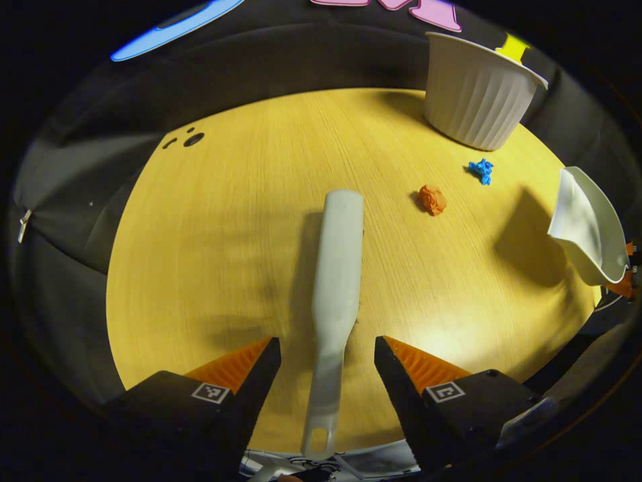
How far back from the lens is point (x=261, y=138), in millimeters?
Looks like 337 millimeters.

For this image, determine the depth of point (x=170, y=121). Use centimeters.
Around 36.4 centimeters.

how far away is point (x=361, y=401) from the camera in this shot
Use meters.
0.148 meters or so.

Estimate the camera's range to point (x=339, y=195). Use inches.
That's 7.0 inches.

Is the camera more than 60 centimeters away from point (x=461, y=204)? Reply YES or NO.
NO

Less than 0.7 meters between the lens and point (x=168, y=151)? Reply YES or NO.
YES

